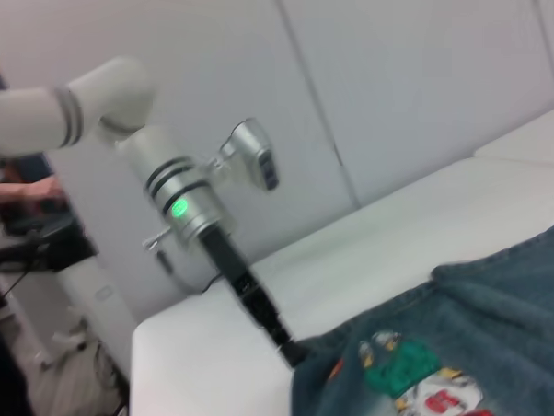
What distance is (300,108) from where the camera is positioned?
2.832ft

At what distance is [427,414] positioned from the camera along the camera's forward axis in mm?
401

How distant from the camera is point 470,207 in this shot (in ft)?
2.367

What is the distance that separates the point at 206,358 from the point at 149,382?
72 millimetres

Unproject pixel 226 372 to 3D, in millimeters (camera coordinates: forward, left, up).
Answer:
(587, 53, -173)

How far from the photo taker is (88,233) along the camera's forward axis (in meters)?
0.838

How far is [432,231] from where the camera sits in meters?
0.701

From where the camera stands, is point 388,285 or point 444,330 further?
point 388,285

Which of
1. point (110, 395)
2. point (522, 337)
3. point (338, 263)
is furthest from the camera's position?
point (110, 395)

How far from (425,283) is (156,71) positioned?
48.1 cm

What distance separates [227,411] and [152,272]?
15.06 inches

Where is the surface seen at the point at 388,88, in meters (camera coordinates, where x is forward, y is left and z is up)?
(0.890, -0.178, 0.190)

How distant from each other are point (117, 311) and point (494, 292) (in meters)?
1.493

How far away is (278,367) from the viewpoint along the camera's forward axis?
1.806 feet

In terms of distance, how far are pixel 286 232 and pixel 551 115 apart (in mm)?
486

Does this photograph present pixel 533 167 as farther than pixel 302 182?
No

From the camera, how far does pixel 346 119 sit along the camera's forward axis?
88.4 centimetres

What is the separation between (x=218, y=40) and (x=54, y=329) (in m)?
2.236

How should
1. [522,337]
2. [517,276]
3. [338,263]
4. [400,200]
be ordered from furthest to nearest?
[400,200] → [338,263] → [517,276] → [522,337]

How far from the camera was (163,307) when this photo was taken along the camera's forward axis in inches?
34.15

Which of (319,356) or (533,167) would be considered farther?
(533,167)

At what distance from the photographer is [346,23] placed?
0.851 m

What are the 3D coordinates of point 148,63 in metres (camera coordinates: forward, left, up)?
(0.796, 0.182, 0.205)
